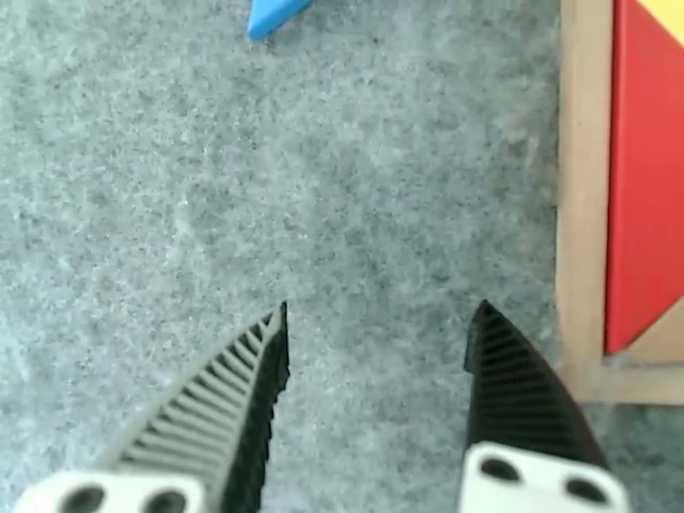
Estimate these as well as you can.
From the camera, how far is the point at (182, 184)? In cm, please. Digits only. 15.3
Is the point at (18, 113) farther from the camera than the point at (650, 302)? yes
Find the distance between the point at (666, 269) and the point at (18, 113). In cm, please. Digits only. 20.3
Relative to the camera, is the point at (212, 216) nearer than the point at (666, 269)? no
